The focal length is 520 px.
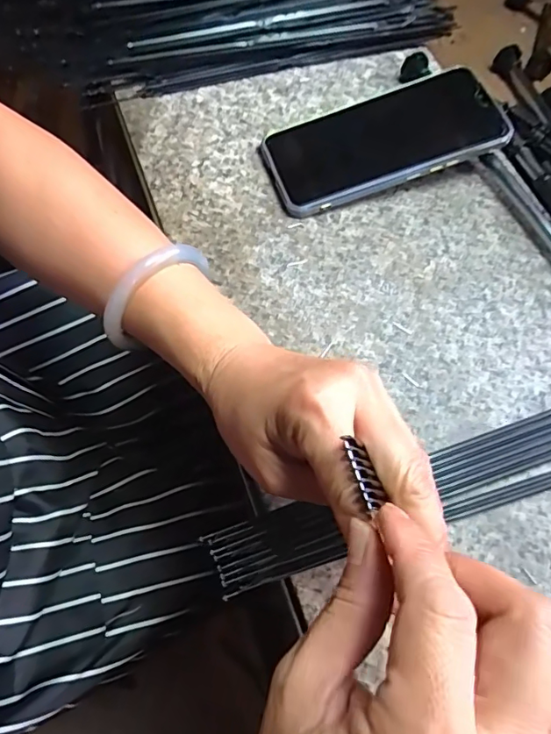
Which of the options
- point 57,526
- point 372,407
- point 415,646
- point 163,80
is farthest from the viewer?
point 163,80

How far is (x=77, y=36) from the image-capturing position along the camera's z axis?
409mm

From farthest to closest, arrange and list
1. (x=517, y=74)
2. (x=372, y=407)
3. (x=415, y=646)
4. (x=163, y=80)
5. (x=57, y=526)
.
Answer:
(x=517, y=74) > (x=163, y=80) > (x=57, y=526) > (x=372, y=407) > (x=415, y=646)

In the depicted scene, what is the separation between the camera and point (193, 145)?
1.306ft

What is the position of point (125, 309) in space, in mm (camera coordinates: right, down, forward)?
(-84, -29, 268)

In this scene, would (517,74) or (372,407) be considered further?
(517,74)

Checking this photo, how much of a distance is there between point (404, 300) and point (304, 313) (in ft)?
0.217

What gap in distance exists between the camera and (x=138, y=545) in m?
0.401

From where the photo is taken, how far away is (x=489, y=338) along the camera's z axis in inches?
13.86

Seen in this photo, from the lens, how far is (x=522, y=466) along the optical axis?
31.7cm

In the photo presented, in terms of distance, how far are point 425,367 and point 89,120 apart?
32.7 centimetres

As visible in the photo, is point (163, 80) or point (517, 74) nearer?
point (163, 80)

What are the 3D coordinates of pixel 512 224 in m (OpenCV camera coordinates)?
(0.158, -0.097, 0.396)

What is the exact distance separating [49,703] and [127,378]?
289 millimetres

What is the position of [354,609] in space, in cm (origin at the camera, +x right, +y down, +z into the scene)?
(2.2, 7.6, 16.2)

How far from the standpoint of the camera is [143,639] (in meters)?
0.366

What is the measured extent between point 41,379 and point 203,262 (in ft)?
0.827

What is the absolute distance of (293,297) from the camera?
0.349 m

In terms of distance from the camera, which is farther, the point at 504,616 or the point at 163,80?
the point at 163,80

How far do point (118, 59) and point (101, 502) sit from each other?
0.369 metres

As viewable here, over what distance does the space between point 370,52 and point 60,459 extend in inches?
16.78

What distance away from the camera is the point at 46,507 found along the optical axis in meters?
0.364

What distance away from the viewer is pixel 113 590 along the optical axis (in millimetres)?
377
